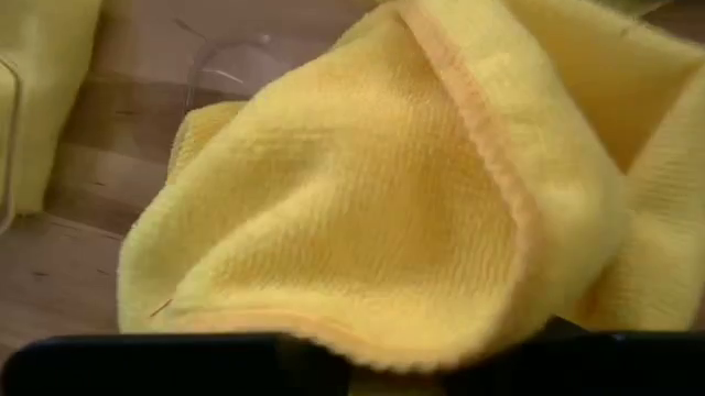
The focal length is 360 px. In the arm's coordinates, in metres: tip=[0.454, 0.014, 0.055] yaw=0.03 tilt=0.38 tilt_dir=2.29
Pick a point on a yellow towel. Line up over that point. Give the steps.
Yellow towel: pixel (444, 193)
Going straight down, the gripper lands at: (393, 258)
Offset right in the picture ~ 0.015 m
Offset up in the picture ~ 0.023 m
Picture right, in the arm's axes = (cos(yaw), sin(yaw)) = (cos(0.03), sin(0.03)) = (1.000, 0.030)
Picture up, in the arm's axes = (-sin(yaw), cos(yaw)) = (-0.030, 1.000)
Move = offset right * picture right + offset up * picture up = 0.015 * (1.000, 0.030) + 0.023 * (-0.030, 1.000) = (0.014, 0.023) m
Target = tip + move = (0.454, 0.014) + (0.014, 0.023) = (0.468, 0.037) m
Distance to move = sqrt(0.014**2 + 0.023**2) = 0.027 m
Lined up to begin with (within 0.02 m)? 0.027 >= 0.02, so no
